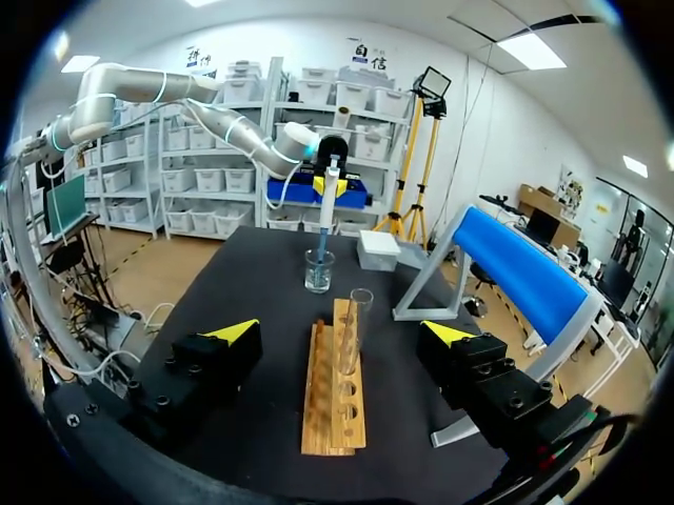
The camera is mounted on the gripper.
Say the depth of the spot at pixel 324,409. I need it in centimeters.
About 24.5 cm from the camera.
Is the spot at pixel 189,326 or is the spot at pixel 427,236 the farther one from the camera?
the spot at pixel 427,236
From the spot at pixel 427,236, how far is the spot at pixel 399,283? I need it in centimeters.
Looks like 228.8 cm.
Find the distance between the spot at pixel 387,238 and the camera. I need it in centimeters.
The depth is 66.6 cm.
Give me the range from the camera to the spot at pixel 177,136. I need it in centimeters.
152.1 cm from the camera.
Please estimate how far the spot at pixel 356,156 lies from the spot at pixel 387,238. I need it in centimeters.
Roughly 128.2 cm in a straight line.
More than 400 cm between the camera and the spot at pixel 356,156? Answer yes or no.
No.
